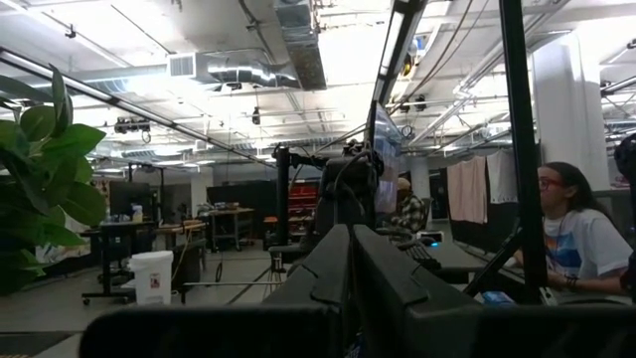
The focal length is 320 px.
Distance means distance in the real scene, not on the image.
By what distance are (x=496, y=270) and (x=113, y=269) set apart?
4.524 m

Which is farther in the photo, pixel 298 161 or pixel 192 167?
pixel 192 167

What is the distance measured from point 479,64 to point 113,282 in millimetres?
5198

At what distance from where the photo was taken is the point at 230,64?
3.540 meters

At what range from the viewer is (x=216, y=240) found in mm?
5701

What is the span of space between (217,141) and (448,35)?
149.35 inches

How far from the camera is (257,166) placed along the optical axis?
18.636ft

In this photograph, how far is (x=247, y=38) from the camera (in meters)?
3.405

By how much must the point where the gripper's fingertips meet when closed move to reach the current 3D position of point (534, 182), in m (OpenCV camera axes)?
(0.458, -0.018, 0.592)

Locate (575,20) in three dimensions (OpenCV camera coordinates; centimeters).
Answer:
(254.7, -161.2, 318.1)

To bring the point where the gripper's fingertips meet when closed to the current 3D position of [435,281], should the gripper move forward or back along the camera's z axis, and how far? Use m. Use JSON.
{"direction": "back", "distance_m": 0.043}

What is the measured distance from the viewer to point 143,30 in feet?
10.403

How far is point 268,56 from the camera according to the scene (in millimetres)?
3668

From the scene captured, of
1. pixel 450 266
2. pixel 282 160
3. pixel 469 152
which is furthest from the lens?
pixel 469 152

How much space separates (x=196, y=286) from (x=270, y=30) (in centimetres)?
323.6

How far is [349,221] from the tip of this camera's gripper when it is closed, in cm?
28.6

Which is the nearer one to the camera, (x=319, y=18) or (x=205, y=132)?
(x=319, y=18)

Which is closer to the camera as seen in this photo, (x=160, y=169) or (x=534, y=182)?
(x=534, y=182)

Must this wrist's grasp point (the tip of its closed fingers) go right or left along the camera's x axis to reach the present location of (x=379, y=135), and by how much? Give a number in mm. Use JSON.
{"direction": "right", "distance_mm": 209}

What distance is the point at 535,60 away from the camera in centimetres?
357.8

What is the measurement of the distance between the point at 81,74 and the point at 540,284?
4.571m

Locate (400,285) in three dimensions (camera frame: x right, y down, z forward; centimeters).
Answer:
(1.6, 2.1, 6.4)

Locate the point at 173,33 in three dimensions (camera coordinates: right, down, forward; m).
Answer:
(-1.507, -1.518, 3.265)

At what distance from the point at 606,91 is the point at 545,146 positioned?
1768 mm

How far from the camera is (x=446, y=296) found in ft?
0.198

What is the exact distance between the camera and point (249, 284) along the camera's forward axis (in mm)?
3974

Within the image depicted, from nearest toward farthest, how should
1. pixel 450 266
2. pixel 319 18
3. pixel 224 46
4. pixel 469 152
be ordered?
pixel 450 266 → pixel 319 18 → pixel 224 46 → pixel 469 152
